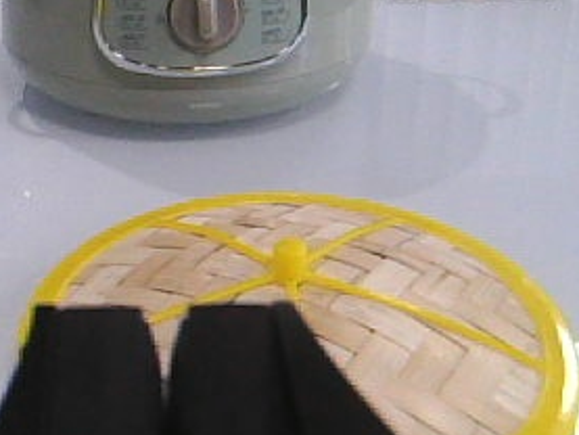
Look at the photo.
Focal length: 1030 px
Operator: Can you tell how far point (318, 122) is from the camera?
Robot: 0.648 metres
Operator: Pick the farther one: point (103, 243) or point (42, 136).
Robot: point (42, 136)
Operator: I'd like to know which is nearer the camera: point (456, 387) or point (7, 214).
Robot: point (456, 387)
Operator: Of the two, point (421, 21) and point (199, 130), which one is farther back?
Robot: point (421, 21)
